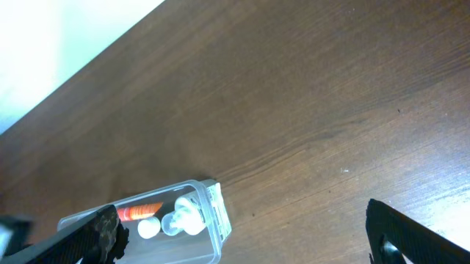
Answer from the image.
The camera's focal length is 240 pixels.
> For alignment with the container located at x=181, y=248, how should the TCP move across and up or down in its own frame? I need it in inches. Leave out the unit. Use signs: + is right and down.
[-4.1, 13.6]
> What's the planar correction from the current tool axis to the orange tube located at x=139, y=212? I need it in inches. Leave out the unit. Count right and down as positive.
[-7.4, 10.8]
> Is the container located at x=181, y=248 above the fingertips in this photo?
no
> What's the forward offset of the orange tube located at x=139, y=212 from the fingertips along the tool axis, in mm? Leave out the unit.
290
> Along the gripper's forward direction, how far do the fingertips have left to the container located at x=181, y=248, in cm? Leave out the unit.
26.5
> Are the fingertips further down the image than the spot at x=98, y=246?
no
